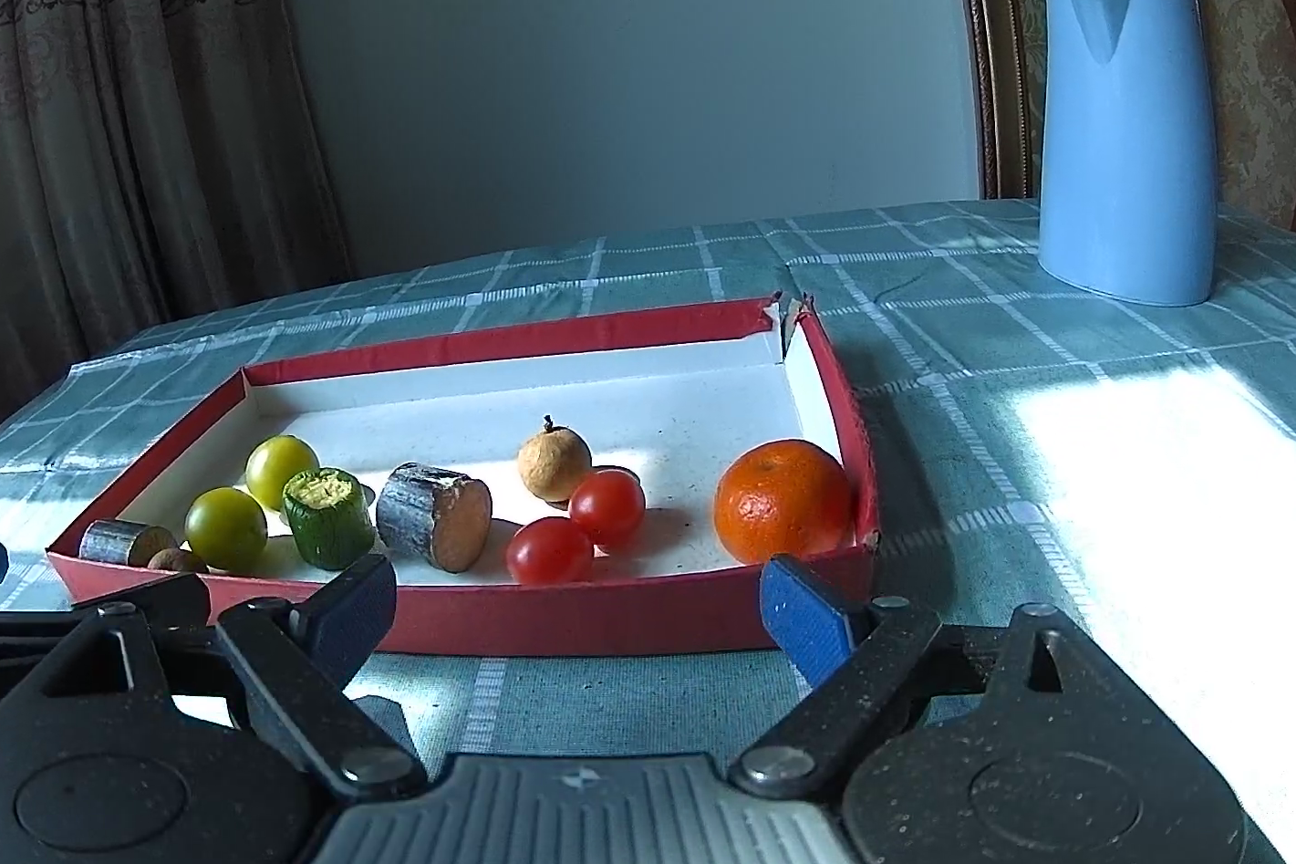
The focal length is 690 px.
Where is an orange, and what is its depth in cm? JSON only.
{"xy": [781, 499], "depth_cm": 19.1}
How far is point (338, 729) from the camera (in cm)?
6.2
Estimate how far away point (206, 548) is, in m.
0.237
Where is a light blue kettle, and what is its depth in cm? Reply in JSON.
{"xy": [1131, 186], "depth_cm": 31.5}
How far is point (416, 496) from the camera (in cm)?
22.5
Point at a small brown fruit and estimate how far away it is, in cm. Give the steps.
Location: (553, 462)
Opposite edges: (530, 491), (575, 432)
Span in the image = √((575 - 530)² + (491 - 432)²) = 74 px
Physical span ≈ 2.8 cm
Distance from the camera = focal length · physical span / span in the image = 690 · 2.8 / 74 = 26.1 cm
